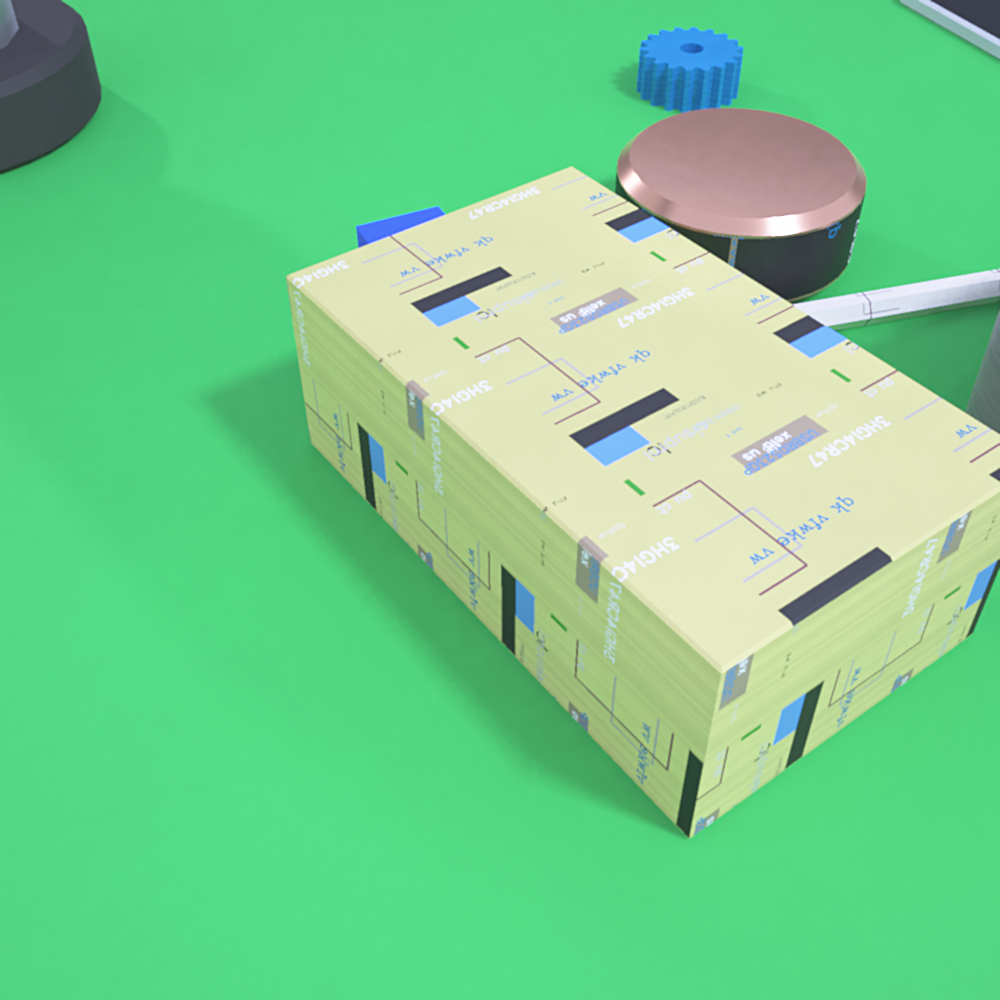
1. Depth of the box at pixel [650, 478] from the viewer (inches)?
Approximately 10.3 inches
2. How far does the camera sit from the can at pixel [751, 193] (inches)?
Approximately 15.6 inches
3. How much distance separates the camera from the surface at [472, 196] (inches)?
Approximately 18.3 inches
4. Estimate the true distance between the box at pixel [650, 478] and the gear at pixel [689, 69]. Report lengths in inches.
Approximately 11.8 inches
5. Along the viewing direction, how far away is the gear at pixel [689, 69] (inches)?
Approximately 19.7 inches
